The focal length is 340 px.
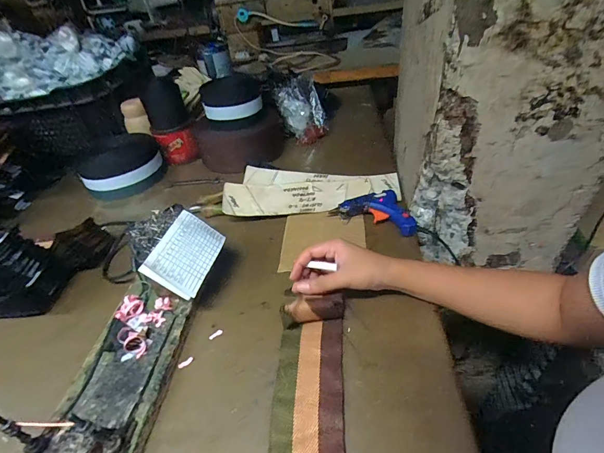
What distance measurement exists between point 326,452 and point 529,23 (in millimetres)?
445

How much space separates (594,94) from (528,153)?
0.256ft

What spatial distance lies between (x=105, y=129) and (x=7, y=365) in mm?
561

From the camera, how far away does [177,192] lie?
27.78 inches

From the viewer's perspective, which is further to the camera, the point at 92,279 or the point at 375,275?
the point at 92,279

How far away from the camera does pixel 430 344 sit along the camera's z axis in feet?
1.291

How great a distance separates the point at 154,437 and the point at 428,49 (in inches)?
20.54

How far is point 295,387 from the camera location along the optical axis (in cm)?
37.1

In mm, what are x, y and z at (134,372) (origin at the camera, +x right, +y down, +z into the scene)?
(-192, 168, 387)

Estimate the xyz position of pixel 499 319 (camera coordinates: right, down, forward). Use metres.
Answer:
(0.232, 0.109, 0.395)

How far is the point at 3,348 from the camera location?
46.4 cm

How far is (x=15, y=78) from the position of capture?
0.796 metres

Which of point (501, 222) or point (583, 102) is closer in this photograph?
point (583, 102)

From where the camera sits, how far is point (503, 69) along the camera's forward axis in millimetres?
339

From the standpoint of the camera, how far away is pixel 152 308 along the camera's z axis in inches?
17.88

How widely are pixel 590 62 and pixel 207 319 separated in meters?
0.514

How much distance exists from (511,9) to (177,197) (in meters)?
0.609

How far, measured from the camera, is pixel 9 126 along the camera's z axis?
2.538 ft

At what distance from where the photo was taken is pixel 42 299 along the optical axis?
19.04 inches

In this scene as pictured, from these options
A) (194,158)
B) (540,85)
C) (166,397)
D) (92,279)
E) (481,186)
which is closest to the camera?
(540,85)

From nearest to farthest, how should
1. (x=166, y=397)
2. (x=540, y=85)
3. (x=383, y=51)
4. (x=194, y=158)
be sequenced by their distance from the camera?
(x=540, y=85)
(x=166, y=397)
(x=194, y=158)
(x=383, y=51)

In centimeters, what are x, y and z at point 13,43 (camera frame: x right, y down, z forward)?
(-69.1, -43.8, 80.8)

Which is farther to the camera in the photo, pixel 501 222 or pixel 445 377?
pixel 501 222
